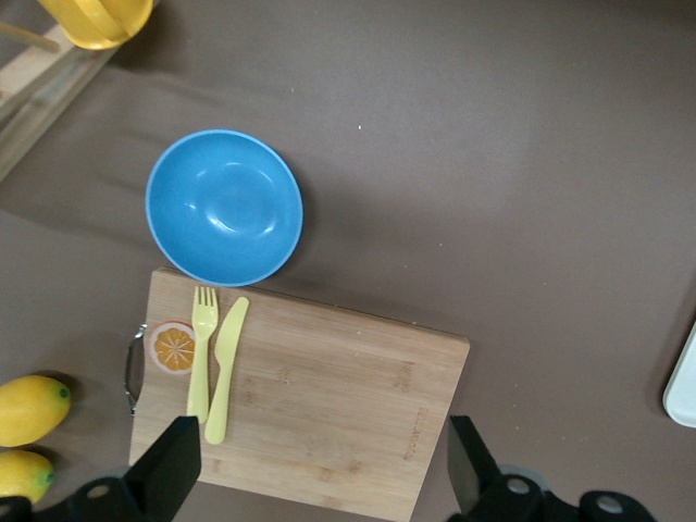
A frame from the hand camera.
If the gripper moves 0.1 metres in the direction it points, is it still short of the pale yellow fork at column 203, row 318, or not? yes
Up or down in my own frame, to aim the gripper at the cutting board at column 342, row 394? down
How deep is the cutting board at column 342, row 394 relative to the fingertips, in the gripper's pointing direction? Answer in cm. 27.7 centimetres
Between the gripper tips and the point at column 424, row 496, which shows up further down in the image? the point at column 424, row 496
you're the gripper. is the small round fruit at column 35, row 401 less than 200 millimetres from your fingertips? no
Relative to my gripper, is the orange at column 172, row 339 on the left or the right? left
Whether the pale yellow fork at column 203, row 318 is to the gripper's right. no
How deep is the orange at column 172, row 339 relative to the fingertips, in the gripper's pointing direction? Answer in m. 0.264 metres
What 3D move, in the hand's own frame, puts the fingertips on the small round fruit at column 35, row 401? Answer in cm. 30.8 centimetres to the left, 9.7 centimetres down and 24.8 centimetres forward
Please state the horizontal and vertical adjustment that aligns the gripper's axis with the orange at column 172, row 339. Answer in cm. 17.4 centimetres to the left and 3.7 centimetres down
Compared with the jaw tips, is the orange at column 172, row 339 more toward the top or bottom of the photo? top
